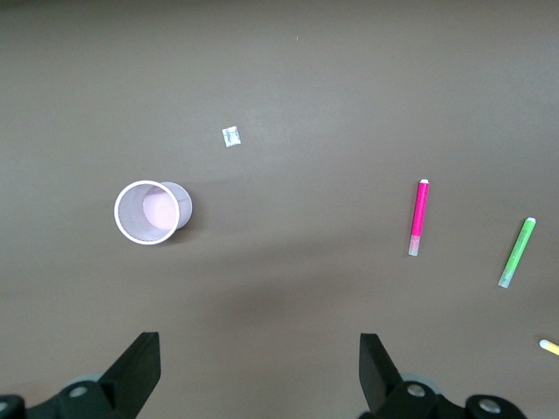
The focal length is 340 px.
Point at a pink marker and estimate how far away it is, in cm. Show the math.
Pixel: (424, 183)
Opposite edges: (413, 254), (424, 178)
Span in pixels = √((424 - 413)² + (254 - 178)²) = 77 px
Physical span ≈ 13.3 cm
Depth = focal length · physical span / span in pixels = 340 · 13.3 / 77 = 58.7 cm
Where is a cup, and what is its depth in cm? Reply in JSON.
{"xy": [152, 209], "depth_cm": 55.2}
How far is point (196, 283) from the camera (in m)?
0.580
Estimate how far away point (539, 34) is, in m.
0.556
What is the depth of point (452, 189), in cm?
58.3
